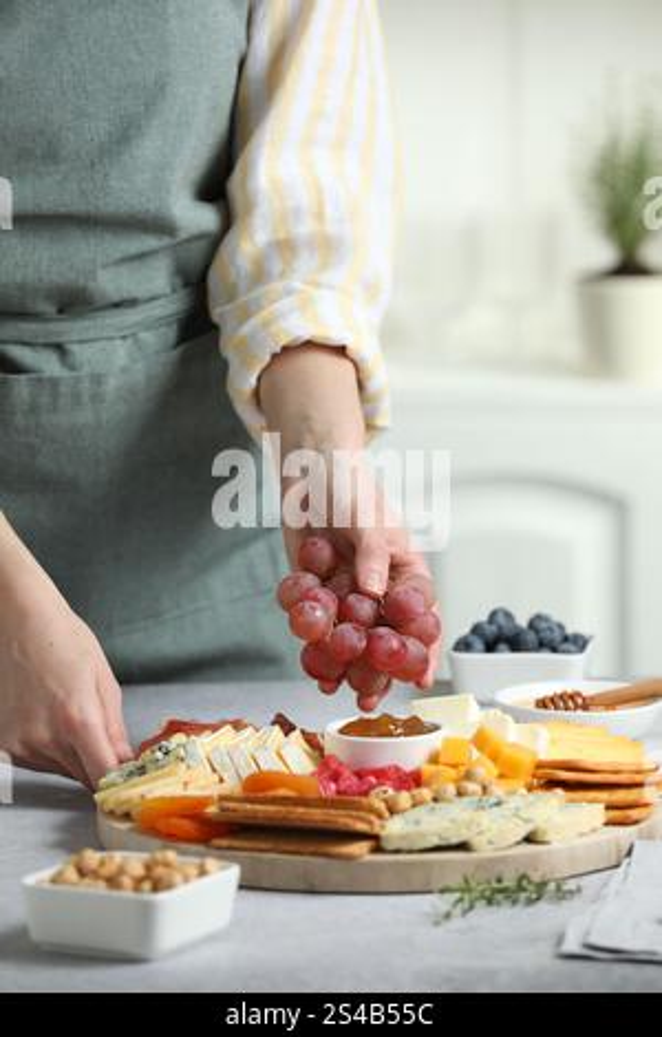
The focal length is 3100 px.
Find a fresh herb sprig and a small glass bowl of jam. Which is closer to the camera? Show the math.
Fresh herb sprig: pixel (499, 894), depth ≈ 162.6 cm
Small glass bowl of jam: pixel (382, 742), depth ≈ 180.3 cm
Compare the depths: 162.6 < 180.3
Closer: fresh herb sprig
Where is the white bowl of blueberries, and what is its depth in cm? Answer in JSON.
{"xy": [517, 654], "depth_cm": 219.6}
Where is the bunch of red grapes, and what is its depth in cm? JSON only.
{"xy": [356, 625], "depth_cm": 189.8}
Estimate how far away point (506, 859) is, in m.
1.667
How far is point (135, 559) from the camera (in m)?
2.274
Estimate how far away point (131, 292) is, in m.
2.226
